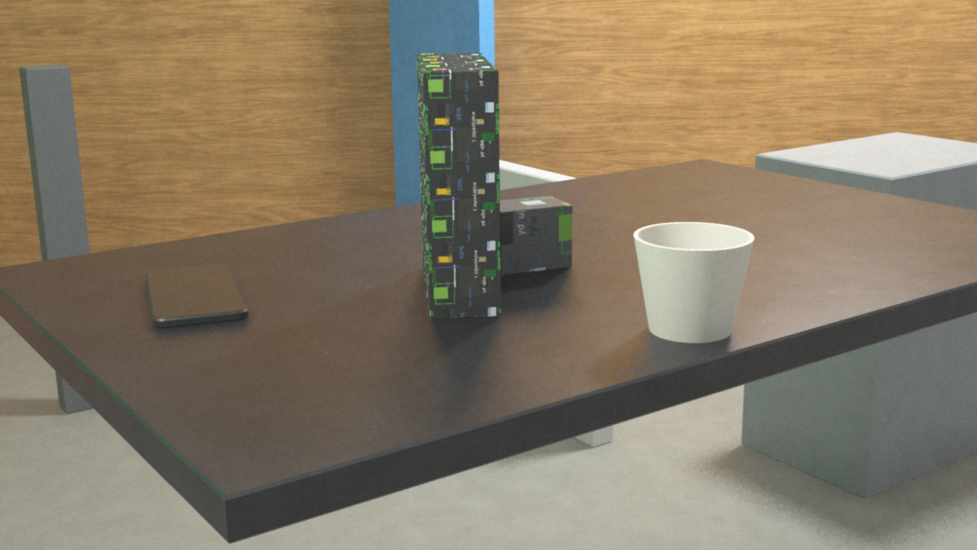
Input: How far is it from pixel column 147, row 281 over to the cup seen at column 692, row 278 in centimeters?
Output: approx. 49.3 centimetres
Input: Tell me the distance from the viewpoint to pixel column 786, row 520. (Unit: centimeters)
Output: approx. 231.7 centimetres
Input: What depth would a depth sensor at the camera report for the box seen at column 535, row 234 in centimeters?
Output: approx. 108.7 centimetres
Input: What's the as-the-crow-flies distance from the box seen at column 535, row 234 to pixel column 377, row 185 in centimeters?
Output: approx. 292.0 centimetres
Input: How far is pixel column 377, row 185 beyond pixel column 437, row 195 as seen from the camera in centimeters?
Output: approx. 303.1 centimetres
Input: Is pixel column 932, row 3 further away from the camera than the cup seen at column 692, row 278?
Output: yes
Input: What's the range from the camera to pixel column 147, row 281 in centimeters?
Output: approx. 105.3 centimetres
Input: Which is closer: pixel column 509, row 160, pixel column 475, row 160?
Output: pixel column 475, row 160
